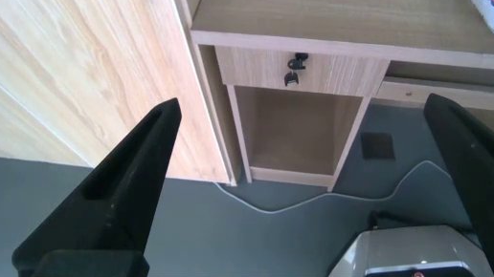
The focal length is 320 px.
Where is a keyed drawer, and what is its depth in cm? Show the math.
Pixel: (345, 75)
Opposite edges: (220, 66), (379, 78)
Size in the image = √((379 - 220)² + (78 - 66)²) = 159 px
Actual size ≈ 28.1 cm
Distance from the camera = focal length × actual size / size in the image = 320 × 28.1 / 159 = 56.6 cm
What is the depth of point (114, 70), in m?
0.582
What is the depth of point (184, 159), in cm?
87.7
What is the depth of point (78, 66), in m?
0.585
